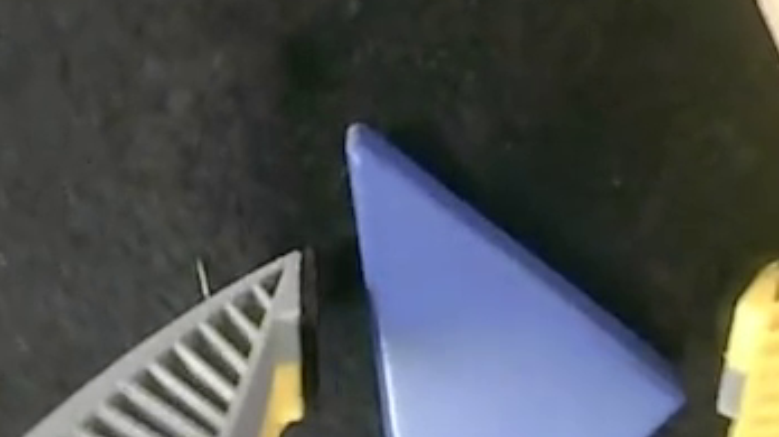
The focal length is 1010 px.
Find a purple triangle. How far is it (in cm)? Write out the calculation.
Location: (471, 382)
Edge pixels: (379, 391), (656, 354)
Apparent span = sqrt((656 - 379)^2 + (391 - 354)^2) = 279 px
Physical span ≈ 3.4 cm
Distance from the camera = focal length * physical span / apparent span = 1010 * 3.4 / 279 = 12.3 cm
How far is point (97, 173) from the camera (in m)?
0.13
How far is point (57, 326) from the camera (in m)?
0.14
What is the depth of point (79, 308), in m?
0.14
